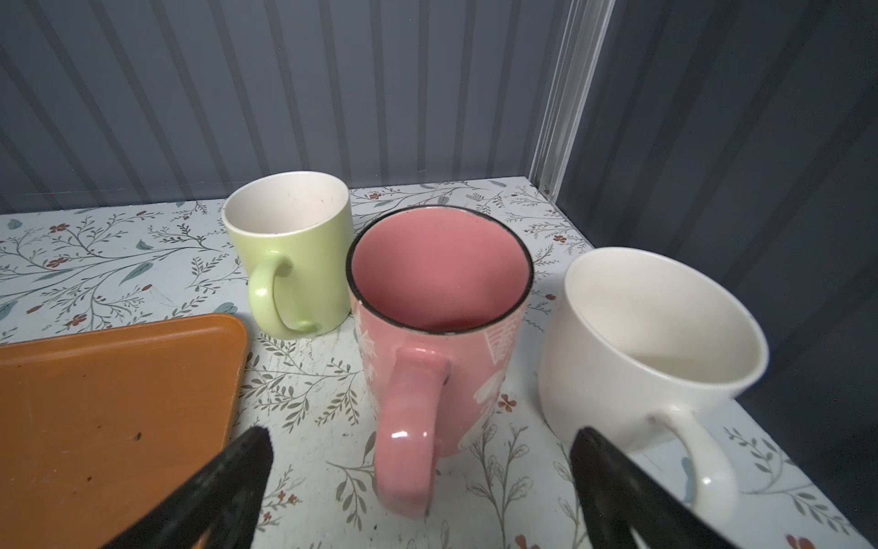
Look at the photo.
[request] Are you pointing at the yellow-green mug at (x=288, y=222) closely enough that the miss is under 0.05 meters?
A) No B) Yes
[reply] A
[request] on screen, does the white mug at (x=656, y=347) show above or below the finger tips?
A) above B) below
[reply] A
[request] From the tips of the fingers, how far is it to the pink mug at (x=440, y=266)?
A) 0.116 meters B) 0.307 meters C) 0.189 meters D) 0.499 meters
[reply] A
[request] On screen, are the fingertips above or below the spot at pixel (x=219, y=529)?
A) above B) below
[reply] A
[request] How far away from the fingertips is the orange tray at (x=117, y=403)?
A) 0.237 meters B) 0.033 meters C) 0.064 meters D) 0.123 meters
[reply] A
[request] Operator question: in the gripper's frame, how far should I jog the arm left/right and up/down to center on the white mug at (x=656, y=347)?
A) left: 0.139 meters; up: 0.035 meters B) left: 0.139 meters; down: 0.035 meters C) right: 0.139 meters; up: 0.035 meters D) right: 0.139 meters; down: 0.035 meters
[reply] D
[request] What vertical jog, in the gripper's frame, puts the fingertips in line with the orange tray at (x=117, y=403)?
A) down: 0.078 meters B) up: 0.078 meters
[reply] A
